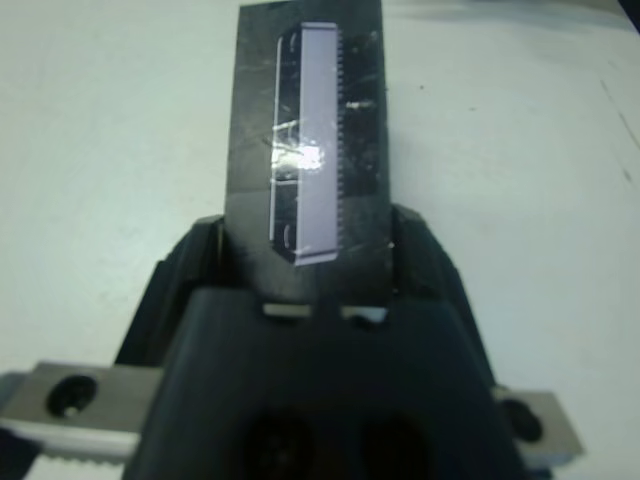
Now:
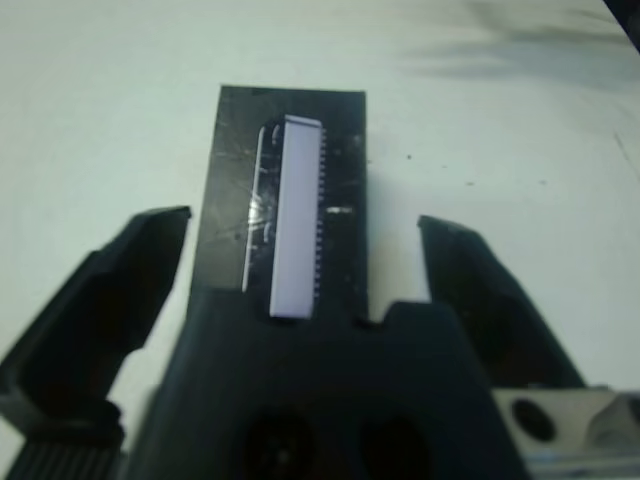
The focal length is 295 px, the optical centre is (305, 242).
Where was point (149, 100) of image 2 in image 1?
[198, 39]
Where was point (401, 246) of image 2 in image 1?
[411, 152]
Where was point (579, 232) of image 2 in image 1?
[564, 147]
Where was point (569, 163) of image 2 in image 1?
[559, 96]
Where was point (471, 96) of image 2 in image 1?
[476, 43]
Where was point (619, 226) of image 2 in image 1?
[600, 145]
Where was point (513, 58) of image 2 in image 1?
[514, 15]
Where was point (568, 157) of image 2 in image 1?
[558, 92]
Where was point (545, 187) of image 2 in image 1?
[536, 113]
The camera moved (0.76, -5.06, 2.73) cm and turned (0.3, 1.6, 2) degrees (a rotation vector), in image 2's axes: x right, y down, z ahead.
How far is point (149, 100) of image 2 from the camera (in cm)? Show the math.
Same point in image 1: (198, 39)
Lens distortion: small
Without the rotation = (198, 39) rotated by (-0.3, -1.6, -2) degrees = (182, 43)
Disparity in y = 43 - 100 = -57 px
Pixels from centre = 43 - 242 = -199 px
Depth = (focal length × move down - pixels from centre × move ahead) / disparity = (295 × (-5.06) - (-199) × 2.73) / (-57) = (-1492.7 - (-543.27)) / (-57) = -949.43 / (-57) = 16.7 cm
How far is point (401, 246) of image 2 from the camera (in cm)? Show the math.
Same point in image 1: (411, 152)
Lens distortion: small
Without the rotation = (411, 152) rotated by (-0.3, -1.6, -2) degrees = (399, 151)
Disparity in y = 151 - 246 = -95 px
Pixels from centre = 151 - 242 = -91 px
Depth = (focal length × move down - pixels from centre × move ahead) / disparity = (295 × (-5.06) - (-91) × 2.73) / (-95) = (-1492.7 - (-248.43)) / (-95) = -1244.27 / (-95) = 13.1 cm
